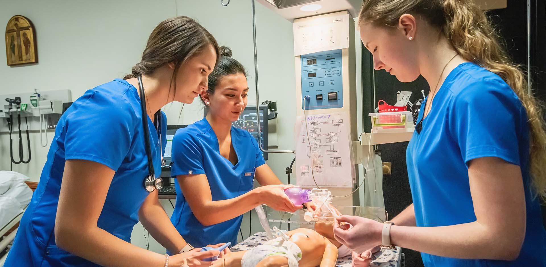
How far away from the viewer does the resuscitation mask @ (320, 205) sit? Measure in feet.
6 feet
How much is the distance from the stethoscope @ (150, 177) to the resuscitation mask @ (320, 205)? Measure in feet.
2 feet
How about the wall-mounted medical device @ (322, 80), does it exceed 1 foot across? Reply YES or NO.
NO
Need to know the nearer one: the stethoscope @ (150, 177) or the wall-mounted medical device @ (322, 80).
the stethoscope
